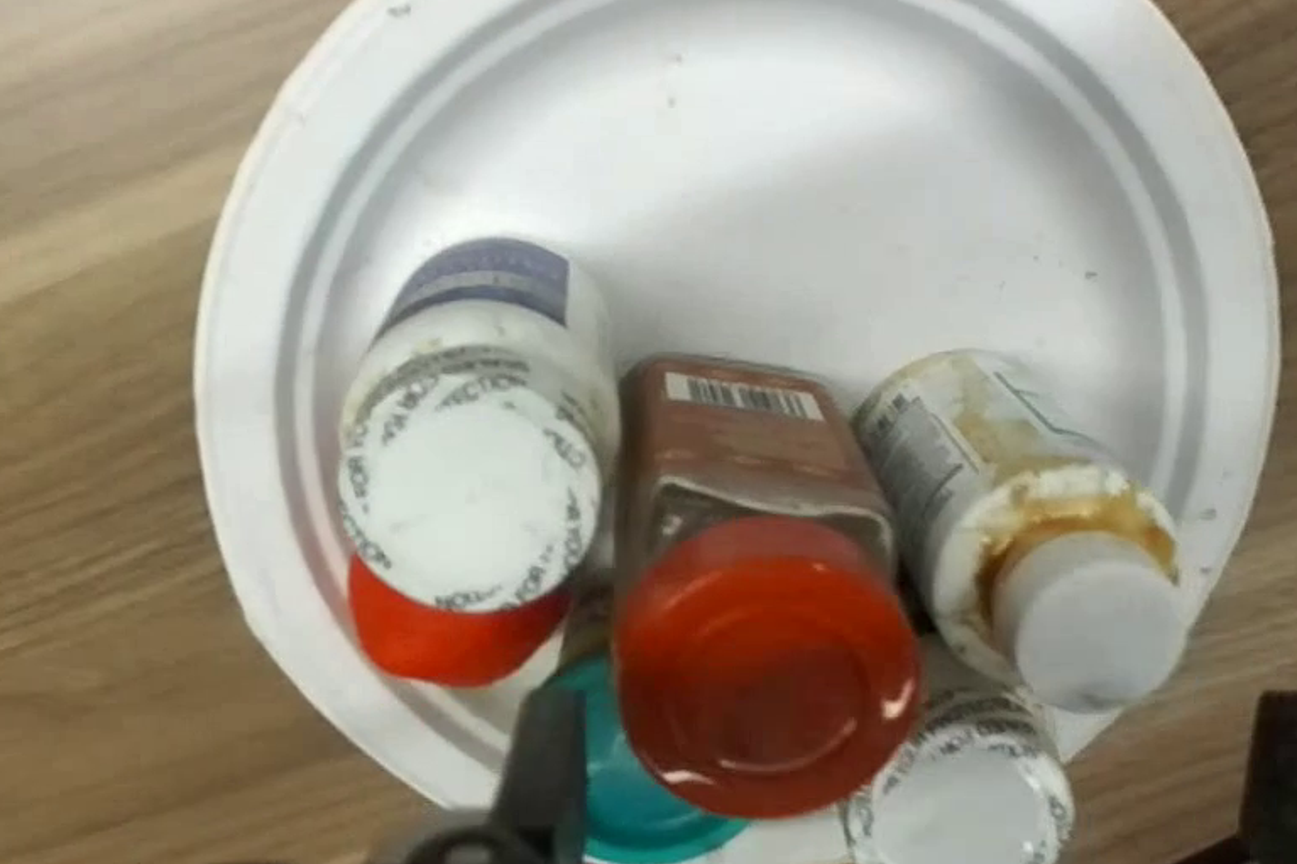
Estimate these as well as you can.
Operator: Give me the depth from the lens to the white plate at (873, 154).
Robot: 247 millimeters
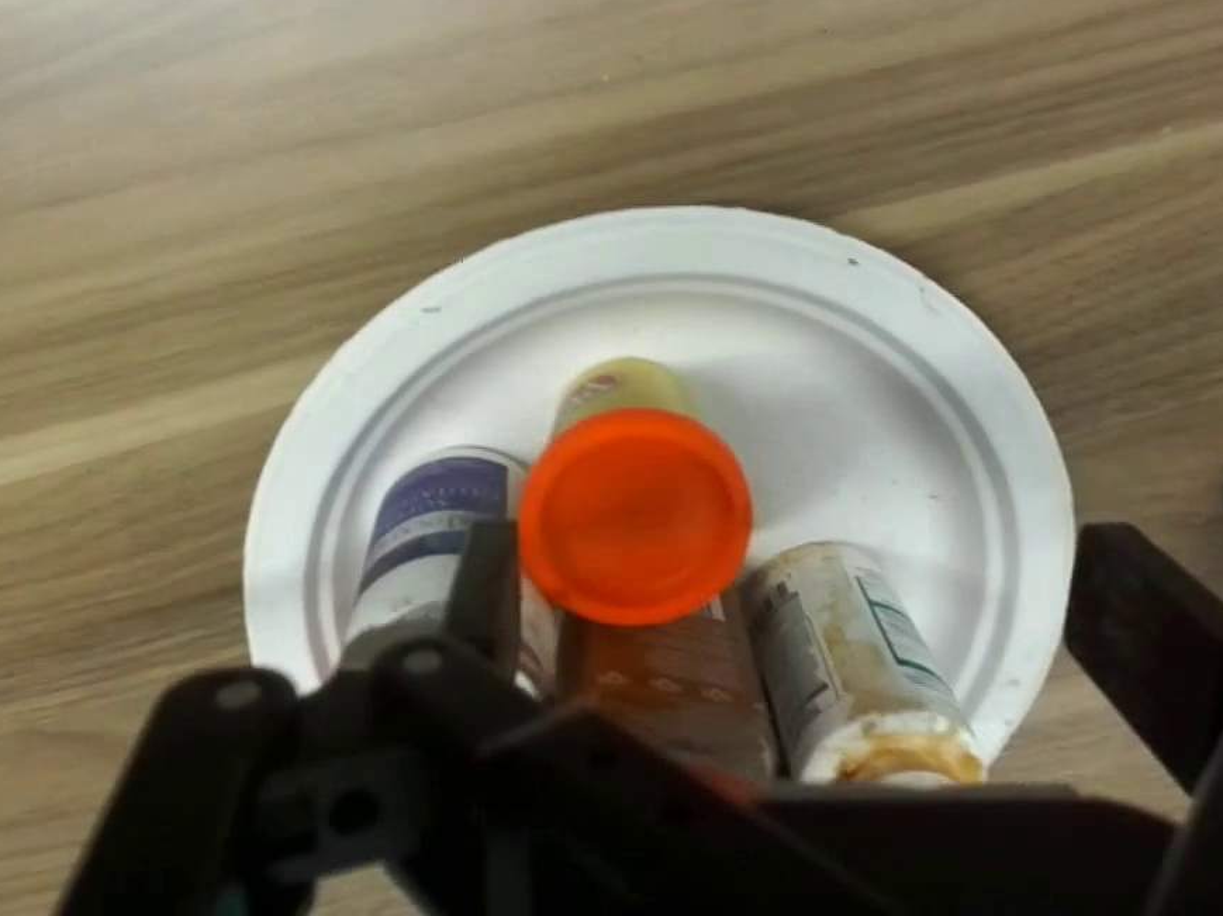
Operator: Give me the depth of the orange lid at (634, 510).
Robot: 223 millimeters
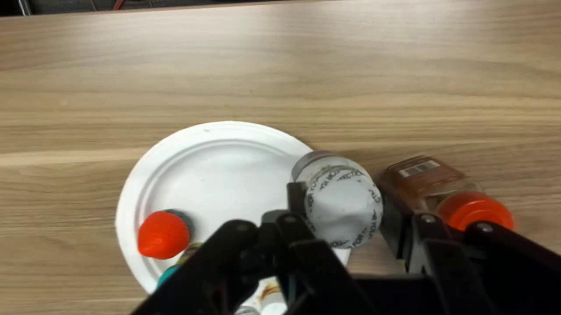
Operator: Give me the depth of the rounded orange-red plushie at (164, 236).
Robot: 281 millimeters
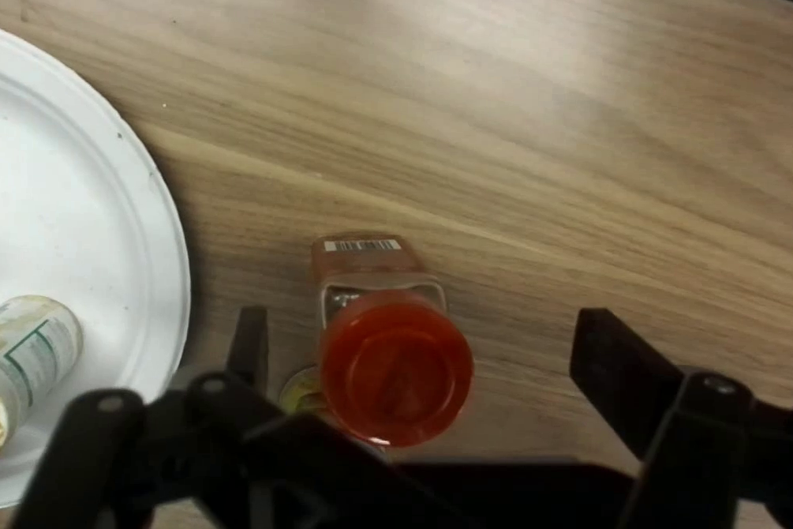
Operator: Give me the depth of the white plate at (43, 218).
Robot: 255 millimeters
